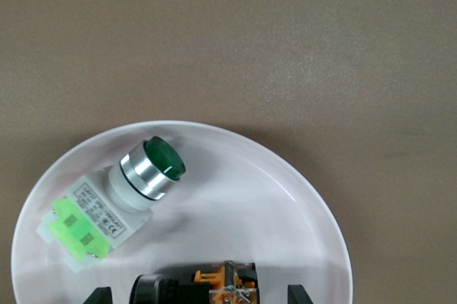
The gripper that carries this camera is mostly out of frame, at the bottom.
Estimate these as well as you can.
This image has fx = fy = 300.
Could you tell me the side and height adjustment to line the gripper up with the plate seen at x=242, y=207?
0.9 inches right / 1.8 inches up
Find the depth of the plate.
6.3 inches
